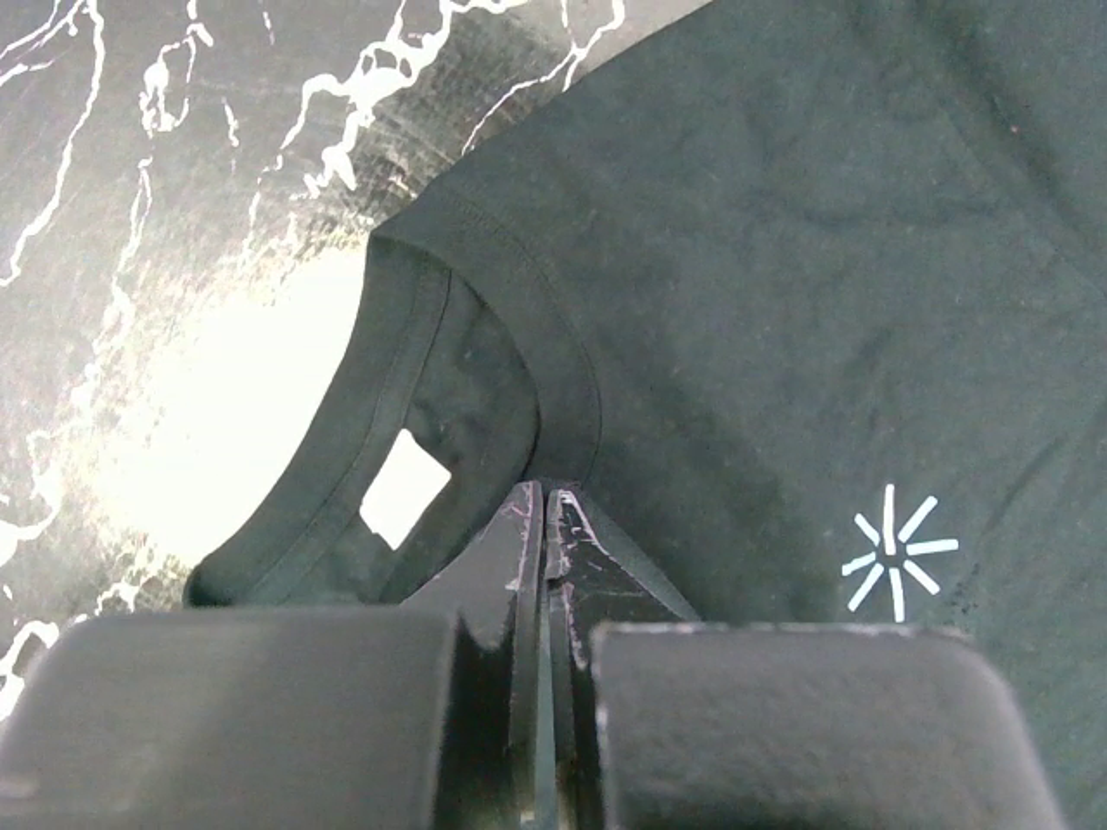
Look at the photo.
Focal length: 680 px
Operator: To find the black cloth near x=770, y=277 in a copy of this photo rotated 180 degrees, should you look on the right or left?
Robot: left
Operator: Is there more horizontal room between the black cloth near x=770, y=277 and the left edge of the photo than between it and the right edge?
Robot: yes
